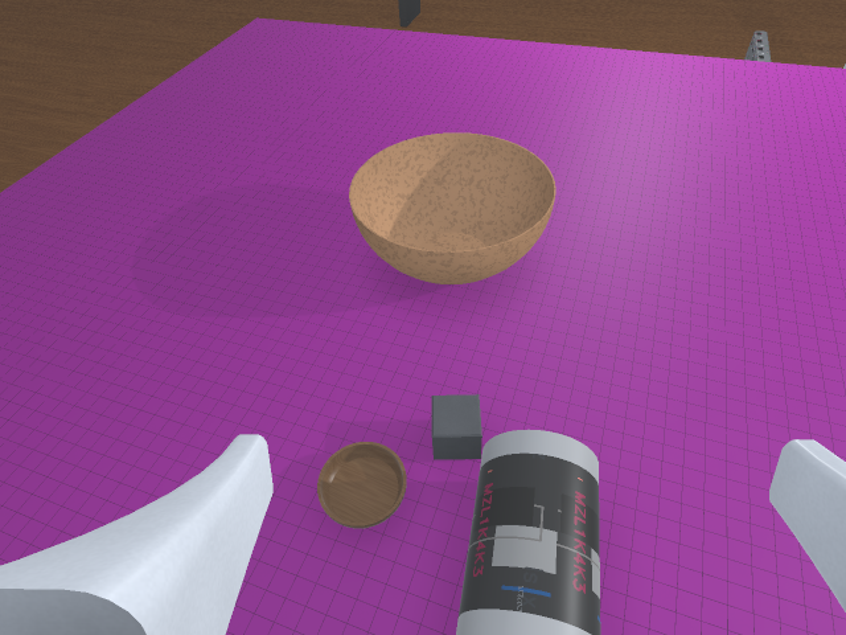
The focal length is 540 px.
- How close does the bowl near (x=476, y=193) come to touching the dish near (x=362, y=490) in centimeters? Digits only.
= 13.4
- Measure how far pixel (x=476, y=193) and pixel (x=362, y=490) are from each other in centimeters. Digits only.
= 30.3
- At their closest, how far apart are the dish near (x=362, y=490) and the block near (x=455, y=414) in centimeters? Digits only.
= 2.1
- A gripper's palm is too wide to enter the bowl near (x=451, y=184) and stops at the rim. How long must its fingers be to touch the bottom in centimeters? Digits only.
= 7.7
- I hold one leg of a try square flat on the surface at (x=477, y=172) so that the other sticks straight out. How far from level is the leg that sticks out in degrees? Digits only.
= 28
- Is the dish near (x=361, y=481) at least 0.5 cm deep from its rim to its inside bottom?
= Yes.
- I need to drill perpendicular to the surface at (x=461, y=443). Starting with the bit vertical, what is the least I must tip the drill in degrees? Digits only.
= 90
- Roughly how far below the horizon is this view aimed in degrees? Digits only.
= 47
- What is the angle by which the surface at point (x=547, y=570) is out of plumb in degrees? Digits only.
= 82
